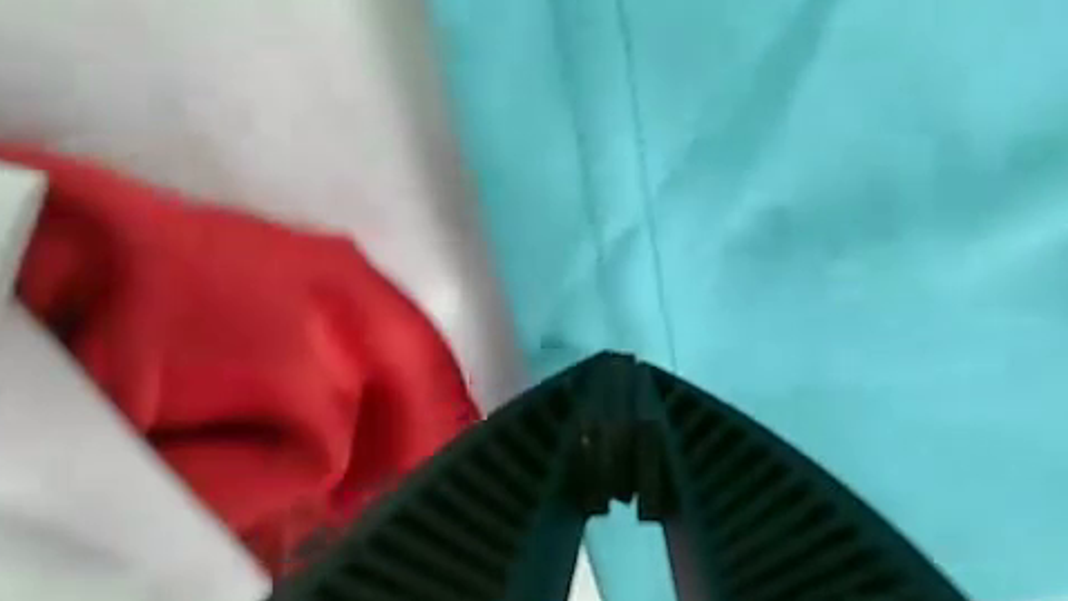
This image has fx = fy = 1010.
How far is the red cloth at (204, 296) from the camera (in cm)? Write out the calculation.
Real size ≈ 3.1 cm
Edges: (102, 390), (282, 226)
Size in the image = √((282 - 102)² + (390 - 226)²) = 244 px
Distance = focal length · real size / size in the image = 1010 · 3.1 / 244 = 12.8 cm
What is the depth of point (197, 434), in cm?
13.1
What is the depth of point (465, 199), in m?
0.136
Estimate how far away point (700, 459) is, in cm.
10.7
